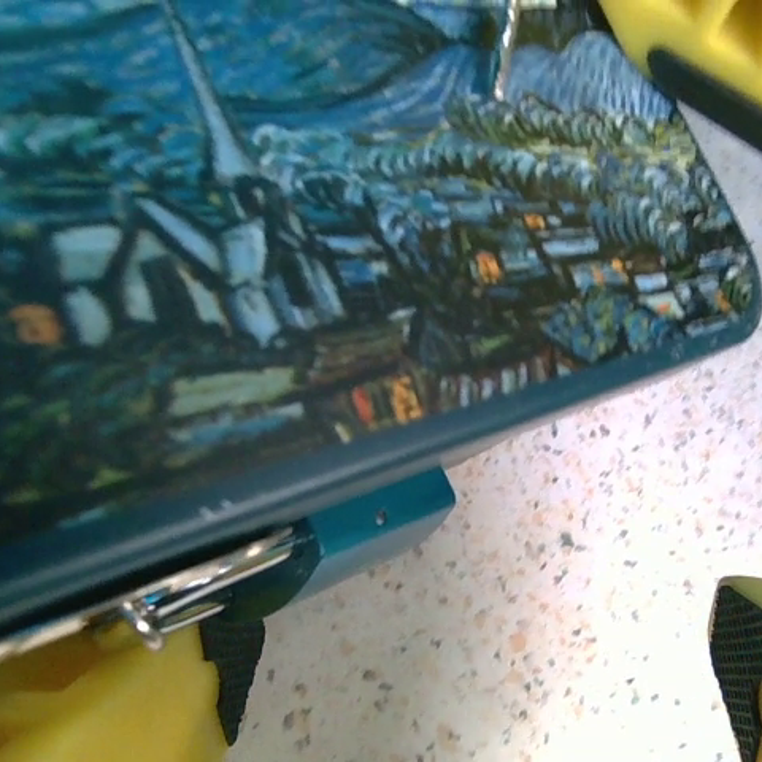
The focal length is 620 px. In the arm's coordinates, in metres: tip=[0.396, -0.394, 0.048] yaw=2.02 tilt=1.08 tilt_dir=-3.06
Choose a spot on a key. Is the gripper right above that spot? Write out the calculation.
Key: at (508, 35)
Where the gripper would land: (388, 627)
Error right in the image ≈ -0.026 m, ignoring height (the point only appears right of the landing spot because of the viewpoint)
Error up in the image ≈ 0.060 m
Image right, in the arm's axes = (cos(yaw), sin(yaw)) = (cos(2.02), sin(2.02)) = (-0.434, 0.901)
Image up, in the arm's axes = (-sin(yaw), cos(yaw)) = (-0.901, -0.434)
Move = error right × image right + error up × image up = -0.026 × (-0.434, 0.901) + 0.060 × (-0.901, -0.434) = (-0.043, -0.049) m
Goal = tip + move = (0.396, -0.394) + (-0.043, -0.049) = (0.353, -0.443) m
Distance to move = √((-0.043)² + (-0.049)²) = 0.065 m
Lined up (within 0.02 m)? 0.065 ≥ 0.02, so no
